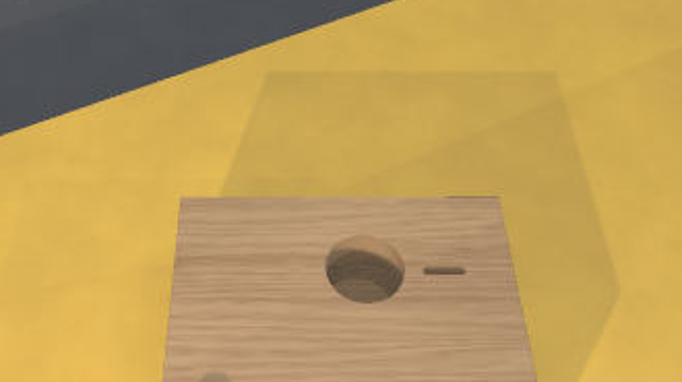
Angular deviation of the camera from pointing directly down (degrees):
37
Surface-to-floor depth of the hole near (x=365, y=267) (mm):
42
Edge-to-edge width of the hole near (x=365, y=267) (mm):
36
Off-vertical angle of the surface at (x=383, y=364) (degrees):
90
